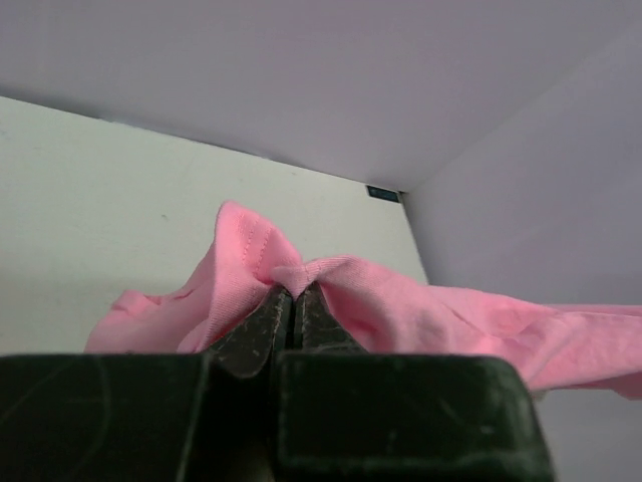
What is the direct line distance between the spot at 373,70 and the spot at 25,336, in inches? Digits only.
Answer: 24.7
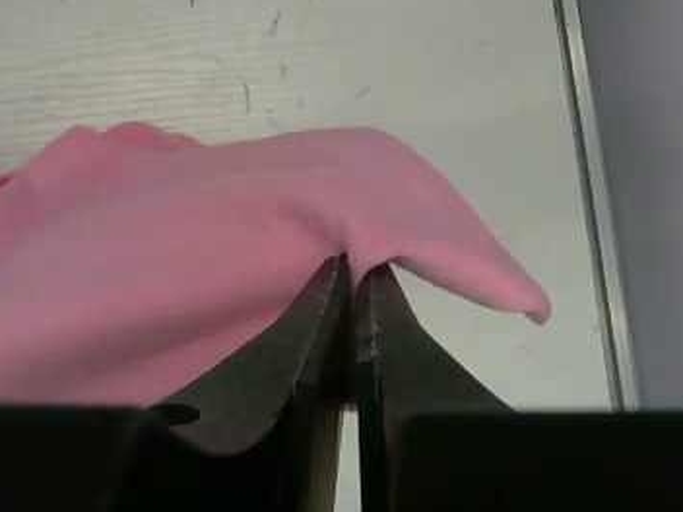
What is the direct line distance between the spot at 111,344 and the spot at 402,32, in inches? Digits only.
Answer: 11.1
